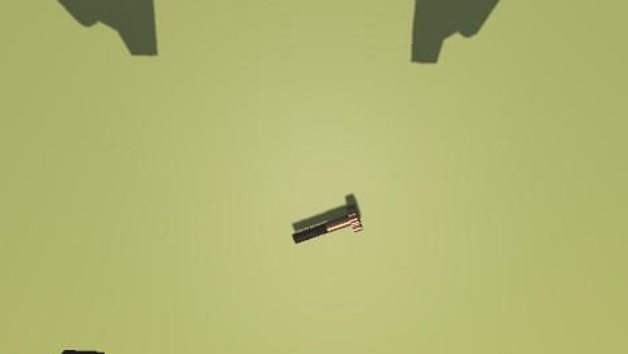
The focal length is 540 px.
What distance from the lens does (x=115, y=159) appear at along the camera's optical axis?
275mm

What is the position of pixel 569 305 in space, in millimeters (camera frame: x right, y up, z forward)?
(150, -75, 312)

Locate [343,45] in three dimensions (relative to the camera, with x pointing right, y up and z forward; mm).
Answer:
(14, 61, 254)

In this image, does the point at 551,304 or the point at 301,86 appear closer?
the point at 301,86

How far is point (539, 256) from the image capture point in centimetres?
29.9

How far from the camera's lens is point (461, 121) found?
26.9cm

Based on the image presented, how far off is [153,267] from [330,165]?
0.114 m

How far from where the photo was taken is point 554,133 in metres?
0.272

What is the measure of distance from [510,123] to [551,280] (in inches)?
3.94

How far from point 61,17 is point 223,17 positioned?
0.073 m

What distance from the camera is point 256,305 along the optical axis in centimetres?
30.9

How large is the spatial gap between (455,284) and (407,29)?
145 millimetres

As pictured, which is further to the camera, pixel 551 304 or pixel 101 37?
pixel 551 304

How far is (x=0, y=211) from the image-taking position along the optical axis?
28.5 cm

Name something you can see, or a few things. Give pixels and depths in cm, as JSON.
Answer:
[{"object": "bolt", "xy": [331, 226], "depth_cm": 27.9}]

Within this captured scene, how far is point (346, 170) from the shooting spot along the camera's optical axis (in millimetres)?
278

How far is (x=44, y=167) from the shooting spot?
276mm
